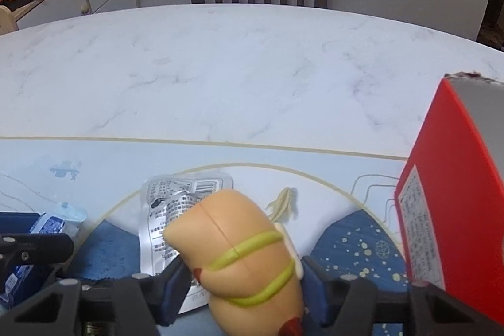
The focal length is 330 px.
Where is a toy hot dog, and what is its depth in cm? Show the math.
Pixel: (230, 245)
Edges: (211, 294), (287, 247)
Size in the image = sqrt((287 - 211)**2 + (294 - 247)**2) = 89 px
Actual size ~ 3.4 cm
Distance = focal length * actual size / size in the image = 330 * 3.4 / 89 = 12.6 cm
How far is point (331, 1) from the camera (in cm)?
96.0
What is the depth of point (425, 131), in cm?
17.4
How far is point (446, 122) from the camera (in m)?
0.15
